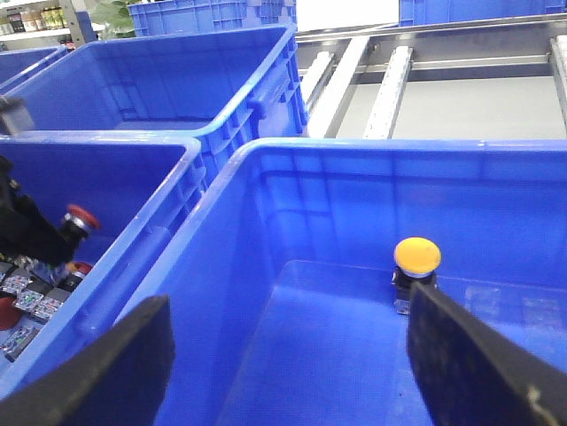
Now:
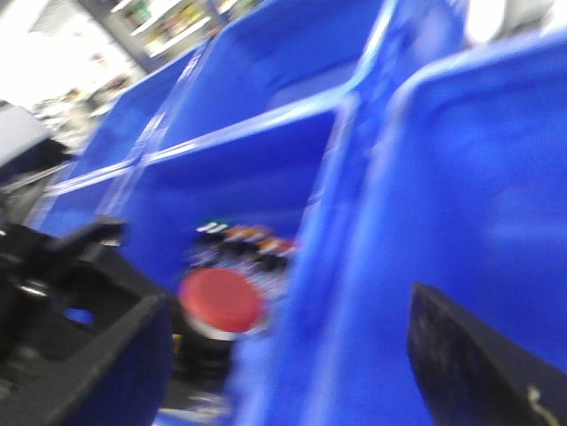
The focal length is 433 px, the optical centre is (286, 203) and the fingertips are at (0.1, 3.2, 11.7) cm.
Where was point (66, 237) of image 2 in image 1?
out of view
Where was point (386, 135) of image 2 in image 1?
[220, 179]
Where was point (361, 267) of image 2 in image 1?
[156, 287]
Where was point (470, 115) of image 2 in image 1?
[290, 187]
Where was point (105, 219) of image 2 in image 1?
out of view
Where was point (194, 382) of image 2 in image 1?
out of view
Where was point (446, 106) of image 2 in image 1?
[275, 173]
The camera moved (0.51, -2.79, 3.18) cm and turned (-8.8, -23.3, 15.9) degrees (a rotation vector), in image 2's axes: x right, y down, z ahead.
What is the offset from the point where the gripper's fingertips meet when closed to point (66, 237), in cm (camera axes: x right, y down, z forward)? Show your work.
Match in image 1: out of view, so can't triangulate
Depth by eye ≈ 22.8 cm
Right of the camera = (x - centre x) × depth / focal length = (66 - 286) × 22.8 / 433 = -11.6 cm
Down from the camera = (y - centre y) × depth / focal length = (237 - 203) × 22.8 / 433 = 1.8 cm
From the fingertips = (right, down, depth) - fingertips = (-11.6, 1.8, 22.8) - (0.1, 3.2, 11.7) = (-11.7, -1.4, 11.1) cm
Is that point where the fingertips would close? no
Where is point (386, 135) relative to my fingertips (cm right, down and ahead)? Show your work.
Match in image 1: (220, 179)
Lens distortion: small
Corrected for the turn = (220, 179) rotated by (8.8, 23.3, -15.9) degrees = (383, 105)
Parallax in y = 105 - 135 = -30 px
Pixels from centre = 105 - 203 = -98 px
Depth = (focal length × move down - pixels from centre × move ahead) / parallax = (433 × (-2.79) - (-98) × 3.18) / (-30) = (-1208.07 - (-311.64)) / (-30) = -896.43 / (-30) = 29.9 cm
Right of the camera = (x - centre x) × depth / focal length = (386 - 286) × 29.9 / 433 = 6.9 cm
Down from the camera = (y - centre y) × depth / focal length = (135 - 203) × 29.9 / 433 = -4.7 cm
From the fingertips = (right, down, depth) - fingertips = (6.9, -4.7, 29.9) - (0.1, 3.2, 11.7) = (6.8, -7.9, 18.2) cm
Is that point where the fingertips would close? no
